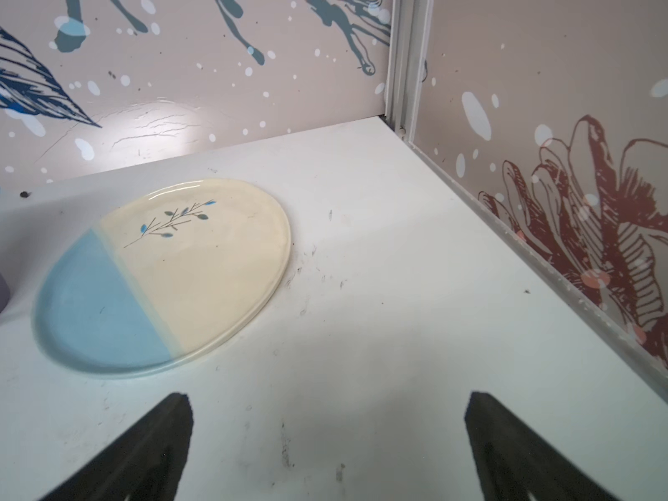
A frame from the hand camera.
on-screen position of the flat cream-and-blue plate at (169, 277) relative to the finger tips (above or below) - above
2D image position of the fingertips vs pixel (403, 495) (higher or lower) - higher
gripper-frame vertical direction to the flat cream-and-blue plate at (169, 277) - down
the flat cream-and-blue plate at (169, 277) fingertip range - 0.20 m
